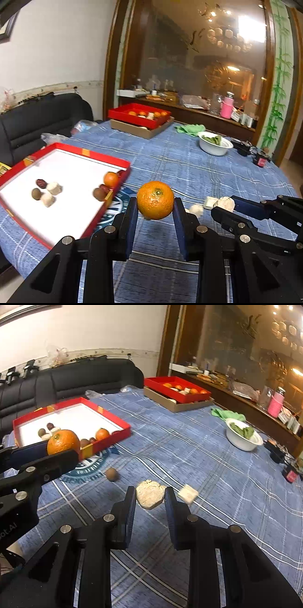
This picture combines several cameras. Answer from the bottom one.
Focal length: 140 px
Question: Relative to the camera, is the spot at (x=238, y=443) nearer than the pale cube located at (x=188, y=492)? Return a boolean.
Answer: false

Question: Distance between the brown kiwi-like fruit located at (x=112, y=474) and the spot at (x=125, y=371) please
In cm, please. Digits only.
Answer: 132.3

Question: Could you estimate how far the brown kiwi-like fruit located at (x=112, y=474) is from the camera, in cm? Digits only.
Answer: 23.5

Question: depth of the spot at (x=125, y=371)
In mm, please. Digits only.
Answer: 1215

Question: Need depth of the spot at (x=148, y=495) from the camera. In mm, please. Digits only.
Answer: 114

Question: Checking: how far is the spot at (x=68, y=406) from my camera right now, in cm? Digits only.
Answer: 41.1

